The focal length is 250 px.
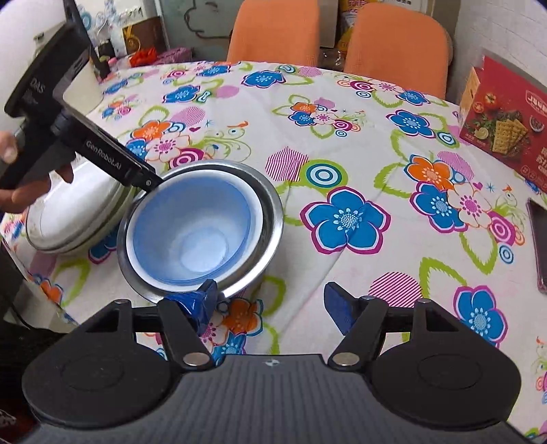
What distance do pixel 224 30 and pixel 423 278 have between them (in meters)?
1.725

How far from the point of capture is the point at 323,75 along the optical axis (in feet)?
1.476

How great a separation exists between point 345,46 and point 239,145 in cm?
105.2

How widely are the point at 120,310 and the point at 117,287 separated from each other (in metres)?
0.179

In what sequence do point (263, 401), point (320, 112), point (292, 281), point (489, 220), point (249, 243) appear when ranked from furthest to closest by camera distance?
point (320, 112)
point (489, 220)
point (292, 281)
point (249, 243)
point (263, 401)

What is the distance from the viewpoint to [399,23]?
59.7 cm

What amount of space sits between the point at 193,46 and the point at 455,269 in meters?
1.899

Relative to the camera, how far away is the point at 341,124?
0.344 metres

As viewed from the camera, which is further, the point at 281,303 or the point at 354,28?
the point at 354,28

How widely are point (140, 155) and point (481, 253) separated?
462 mm

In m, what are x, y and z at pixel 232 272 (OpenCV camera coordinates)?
(-0.028, 0.033, 0.173)

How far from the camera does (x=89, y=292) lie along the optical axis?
211 millimetres

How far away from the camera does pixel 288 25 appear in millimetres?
717

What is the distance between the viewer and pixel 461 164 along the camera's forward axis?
29.4 cm

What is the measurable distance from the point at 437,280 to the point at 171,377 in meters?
0.240

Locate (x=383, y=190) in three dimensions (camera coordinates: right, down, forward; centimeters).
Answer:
(12.4, -3.8, 27.0)

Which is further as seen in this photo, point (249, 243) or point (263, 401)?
point (249, 243)

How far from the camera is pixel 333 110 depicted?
0.366 m

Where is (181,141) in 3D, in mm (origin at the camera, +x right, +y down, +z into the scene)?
(-134, -118, 338)

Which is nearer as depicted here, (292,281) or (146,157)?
(292,281)

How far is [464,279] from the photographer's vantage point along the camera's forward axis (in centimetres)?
20.2

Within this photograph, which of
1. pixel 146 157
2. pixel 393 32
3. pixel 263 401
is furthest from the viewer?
pixel 393 32

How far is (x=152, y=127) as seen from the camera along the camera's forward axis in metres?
0.370
